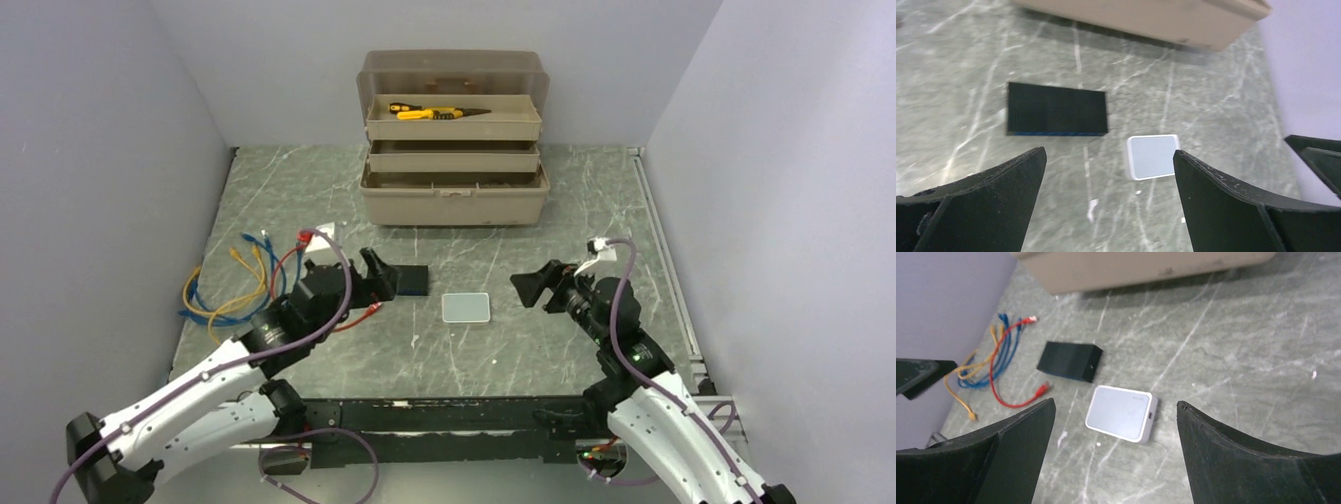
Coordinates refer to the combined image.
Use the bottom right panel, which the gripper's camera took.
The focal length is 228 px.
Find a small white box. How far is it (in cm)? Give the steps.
Position in the image: (1120, 412)
Edges: (1114, 437), (1128, 389)
Size in pixels = sqrt((1128 - 1114)^2 + (437 - 389)^2) = 50 px
Physical size: about 7.1 cm
Depth = focal length * physical size / size in pixels = 228 * 7.1 / 50 = 32.4 cm
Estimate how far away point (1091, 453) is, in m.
0.360
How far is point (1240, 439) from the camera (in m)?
0.082
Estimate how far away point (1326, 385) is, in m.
0.233
